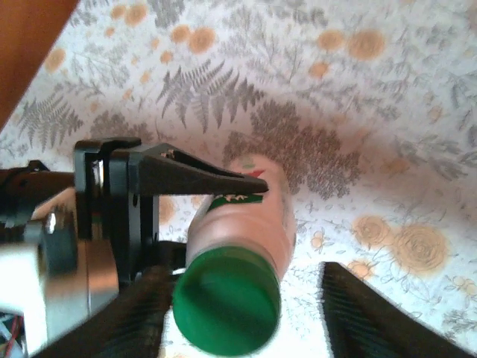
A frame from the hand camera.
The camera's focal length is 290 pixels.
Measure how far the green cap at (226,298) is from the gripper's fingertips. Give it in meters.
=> 0.011 m
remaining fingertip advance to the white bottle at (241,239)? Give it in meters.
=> 0.027 m
